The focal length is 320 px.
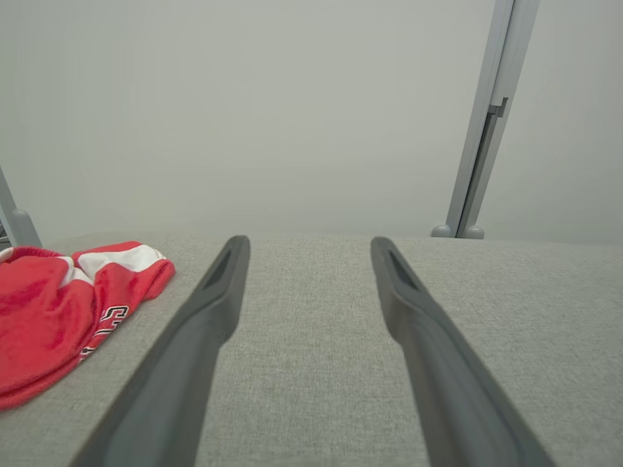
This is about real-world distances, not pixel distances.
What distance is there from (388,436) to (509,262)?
0.246 metres

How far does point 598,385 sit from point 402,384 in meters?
0.129

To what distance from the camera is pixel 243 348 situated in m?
0.230

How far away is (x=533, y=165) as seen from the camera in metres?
0.605

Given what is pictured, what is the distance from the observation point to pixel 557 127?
56.6cm

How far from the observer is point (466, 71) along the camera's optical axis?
0.535 meters

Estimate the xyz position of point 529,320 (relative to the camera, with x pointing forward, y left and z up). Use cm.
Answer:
(25.0, -17.5, -7.1)

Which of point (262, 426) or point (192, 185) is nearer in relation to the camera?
point (262, 426)

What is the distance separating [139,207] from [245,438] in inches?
25.92

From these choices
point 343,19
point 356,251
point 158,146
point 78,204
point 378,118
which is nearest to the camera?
point 356,251

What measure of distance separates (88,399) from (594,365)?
336mm

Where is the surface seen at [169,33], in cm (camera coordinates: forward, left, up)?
(53.8, 24.6, 34.7)

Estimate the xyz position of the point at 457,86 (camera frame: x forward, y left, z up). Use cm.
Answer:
(54.7, -26.0, 26.2)

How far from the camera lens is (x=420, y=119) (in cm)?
57.9

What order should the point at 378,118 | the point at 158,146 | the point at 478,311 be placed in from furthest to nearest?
the point at 158,146, the point at 378,118, the point at 478,311

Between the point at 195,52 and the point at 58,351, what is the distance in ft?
1.713

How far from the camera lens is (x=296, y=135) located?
0.609 m

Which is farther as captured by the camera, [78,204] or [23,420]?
[78,204]

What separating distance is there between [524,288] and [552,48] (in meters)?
0.477

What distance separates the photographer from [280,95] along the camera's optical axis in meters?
0.575

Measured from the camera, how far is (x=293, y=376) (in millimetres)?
210

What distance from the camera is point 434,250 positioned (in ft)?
1.171

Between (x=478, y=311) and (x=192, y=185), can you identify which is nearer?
(x=478, y=311)
